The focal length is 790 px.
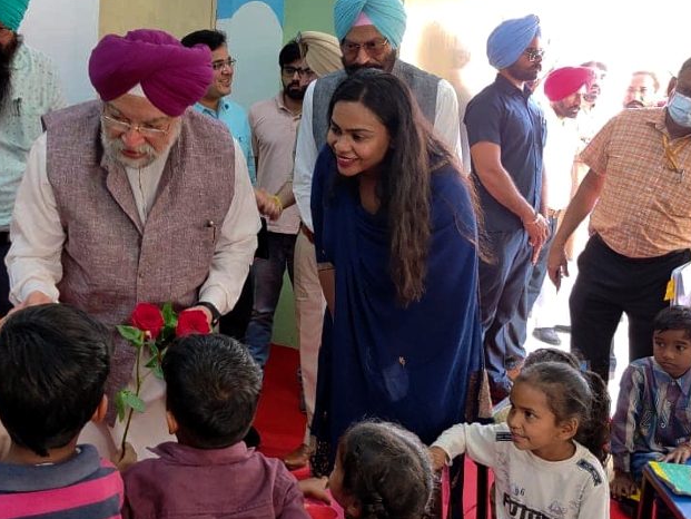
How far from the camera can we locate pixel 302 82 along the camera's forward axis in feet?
13.6

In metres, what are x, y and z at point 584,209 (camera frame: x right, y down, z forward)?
(1.06, -0.23, 3.66)

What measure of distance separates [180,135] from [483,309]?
2215 mm

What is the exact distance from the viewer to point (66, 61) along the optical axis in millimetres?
3664

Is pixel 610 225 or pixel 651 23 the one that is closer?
pixel 610 225

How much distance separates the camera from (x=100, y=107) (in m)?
1.90

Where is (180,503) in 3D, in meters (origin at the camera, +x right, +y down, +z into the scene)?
(-0.29, 0.42, 1.37)

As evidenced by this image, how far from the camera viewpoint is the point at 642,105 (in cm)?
477

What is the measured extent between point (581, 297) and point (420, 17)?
1.62 metres

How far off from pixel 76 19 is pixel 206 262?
88.9 inches

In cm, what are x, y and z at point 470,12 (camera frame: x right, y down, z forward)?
(68, -136, 440)

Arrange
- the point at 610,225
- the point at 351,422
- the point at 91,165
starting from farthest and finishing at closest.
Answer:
the point at 610,225 → the point at 351,422 → the point at 91,165

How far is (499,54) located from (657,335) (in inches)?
59.3

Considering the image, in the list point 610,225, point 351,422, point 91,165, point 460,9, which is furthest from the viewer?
point 460,9

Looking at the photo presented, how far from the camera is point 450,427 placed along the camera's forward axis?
84.8 inches

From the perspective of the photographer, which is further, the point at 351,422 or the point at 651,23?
the point at 651,23

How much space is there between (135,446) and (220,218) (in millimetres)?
616

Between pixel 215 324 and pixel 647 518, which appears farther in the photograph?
pixel 647 518

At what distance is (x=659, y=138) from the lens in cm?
335

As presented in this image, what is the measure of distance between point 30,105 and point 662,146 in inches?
96.9

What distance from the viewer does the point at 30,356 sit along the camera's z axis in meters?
1.24

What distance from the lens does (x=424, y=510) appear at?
158 centimetres

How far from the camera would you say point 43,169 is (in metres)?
1.83
